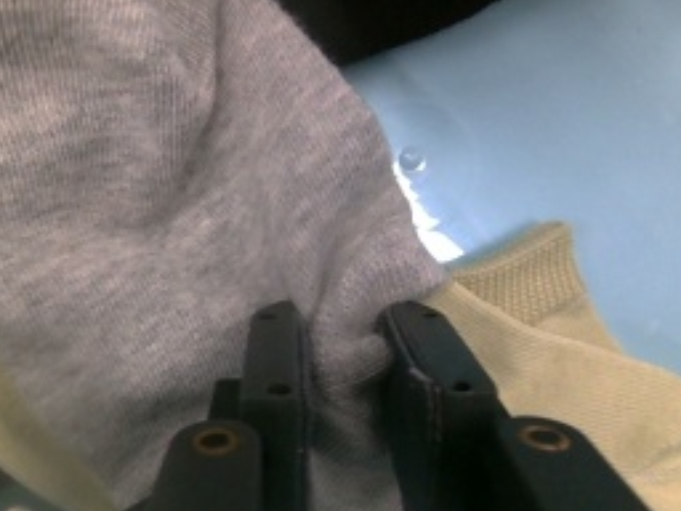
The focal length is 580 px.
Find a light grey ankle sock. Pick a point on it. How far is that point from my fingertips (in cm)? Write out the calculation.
Where the fingertips would meet: at (337, 347), depth ≈ 11.2 cm
Light grey ankle sock: at (110, 153), depth ≈ 8.4 cm
Ahead = object depth - fingertip depth = 8.4 - 11.2 = -2.8 cm
Right of the fingertips ≈ -3.5 cm
Down from the fingertips ≈ -3.0 cm
Total distance = √(ahead² + right² + down²) = √((-2.8)² + (-3.5)² + (-3.0)²) = 5.4 cm
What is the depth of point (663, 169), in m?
0.12
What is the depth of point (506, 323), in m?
0.11
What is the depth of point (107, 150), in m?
0.08
